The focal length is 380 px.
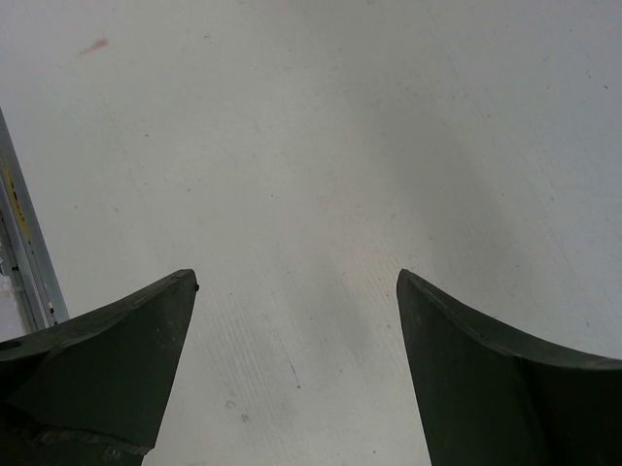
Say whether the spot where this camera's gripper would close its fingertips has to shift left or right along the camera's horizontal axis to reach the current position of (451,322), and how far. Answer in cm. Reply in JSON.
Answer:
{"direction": "right", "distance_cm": 4.1}

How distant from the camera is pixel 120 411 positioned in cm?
9.3

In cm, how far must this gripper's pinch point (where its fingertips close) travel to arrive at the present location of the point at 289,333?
16.1

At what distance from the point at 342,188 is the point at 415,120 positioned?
0.277 ft

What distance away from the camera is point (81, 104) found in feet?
1.134

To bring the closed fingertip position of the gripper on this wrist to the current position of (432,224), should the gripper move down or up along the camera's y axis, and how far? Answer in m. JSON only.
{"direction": "up", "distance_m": 0.028}

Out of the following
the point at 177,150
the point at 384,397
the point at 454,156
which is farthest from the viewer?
the point at 177,150

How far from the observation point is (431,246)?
30.1cm

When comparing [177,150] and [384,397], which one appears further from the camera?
[177,150]

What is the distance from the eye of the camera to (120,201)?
32.8 centimetres

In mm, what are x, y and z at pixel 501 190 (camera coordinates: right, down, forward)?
(153, -39, 303)

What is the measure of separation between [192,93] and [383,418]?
0.314m

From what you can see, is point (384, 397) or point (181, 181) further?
point (181, 181)

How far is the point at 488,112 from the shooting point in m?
0.314

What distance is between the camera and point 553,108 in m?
0.310

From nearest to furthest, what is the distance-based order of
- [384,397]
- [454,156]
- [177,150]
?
[384,397] < [454,156] < [177,150]

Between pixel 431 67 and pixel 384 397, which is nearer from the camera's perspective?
pixel 384 397

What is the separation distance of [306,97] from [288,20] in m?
0.078

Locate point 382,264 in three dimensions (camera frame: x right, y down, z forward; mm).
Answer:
(56, 20, 302)

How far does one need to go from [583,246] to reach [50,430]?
0.343 m

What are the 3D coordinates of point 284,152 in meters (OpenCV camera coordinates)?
(-0.023, -0.073, 0.323)

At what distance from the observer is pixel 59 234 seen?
1.075 ft

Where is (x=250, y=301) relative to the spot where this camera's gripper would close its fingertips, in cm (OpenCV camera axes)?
(-4.3, 3.4, 15.6)

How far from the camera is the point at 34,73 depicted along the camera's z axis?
0.355 metres

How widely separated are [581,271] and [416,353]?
23.8cm

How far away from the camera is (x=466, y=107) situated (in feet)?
1.037

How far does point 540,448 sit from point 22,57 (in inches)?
18.79
